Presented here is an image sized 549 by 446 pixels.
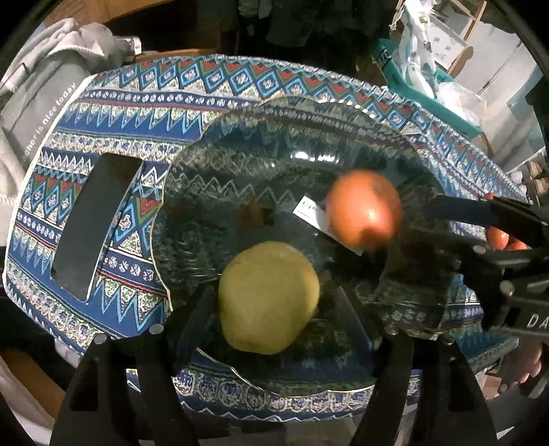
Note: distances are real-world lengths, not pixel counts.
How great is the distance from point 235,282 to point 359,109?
19.1 cm

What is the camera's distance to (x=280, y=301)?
104 mm

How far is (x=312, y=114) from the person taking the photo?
0.176 metres

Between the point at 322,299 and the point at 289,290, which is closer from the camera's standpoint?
the point at 289,290

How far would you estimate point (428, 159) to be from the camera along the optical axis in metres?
0.189

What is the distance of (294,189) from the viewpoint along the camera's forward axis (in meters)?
0.191

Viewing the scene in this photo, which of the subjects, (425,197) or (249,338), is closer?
(249,338)

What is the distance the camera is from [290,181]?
0.630 feet

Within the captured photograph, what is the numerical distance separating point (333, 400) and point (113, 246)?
0.239m

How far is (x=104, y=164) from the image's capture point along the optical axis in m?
0.171

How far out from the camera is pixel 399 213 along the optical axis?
136mm

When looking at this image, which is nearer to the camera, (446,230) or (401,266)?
(446,230)

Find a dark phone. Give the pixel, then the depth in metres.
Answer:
(93,226), 0.151 metres

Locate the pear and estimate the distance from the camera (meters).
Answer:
(269, 297), 0.104 meters

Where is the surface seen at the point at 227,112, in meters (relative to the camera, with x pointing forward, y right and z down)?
(0.162, -0.040, -0.104)

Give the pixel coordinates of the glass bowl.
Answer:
(213, 165)

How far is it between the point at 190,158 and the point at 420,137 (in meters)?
0.262

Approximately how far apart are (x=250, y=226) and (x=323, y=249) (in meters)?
0.066

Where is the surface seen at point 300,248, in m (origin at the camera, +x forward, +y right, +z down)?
(0.175, 0.023, 0.014)

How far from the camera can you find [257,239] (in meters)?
0.178
